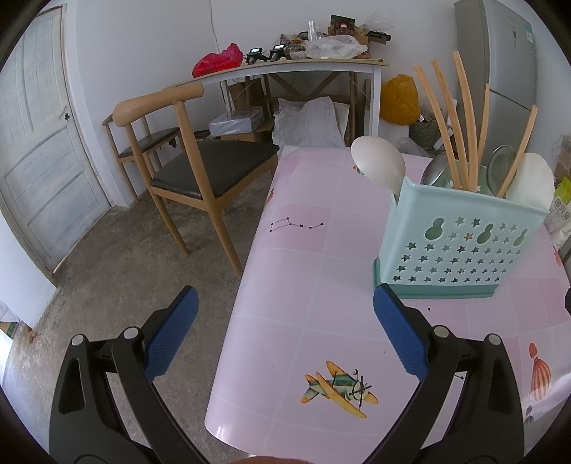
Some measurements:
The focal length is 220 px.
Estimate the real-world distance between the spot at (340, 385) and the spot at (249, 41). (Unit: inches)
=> 99.0 inches
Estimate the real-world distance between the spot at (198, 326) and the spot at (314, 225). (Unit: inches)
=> 24.7 inches
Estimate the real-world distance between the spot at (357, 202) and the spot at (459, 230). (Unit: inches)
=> 8.4 inches
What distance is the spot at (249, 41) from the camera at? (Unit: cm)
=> 159.5 centimeters
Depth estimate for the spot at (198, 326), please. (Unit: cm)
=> 68.7 centimeters
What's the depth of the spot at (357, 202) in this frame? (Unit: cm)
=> 34.9 centimeters
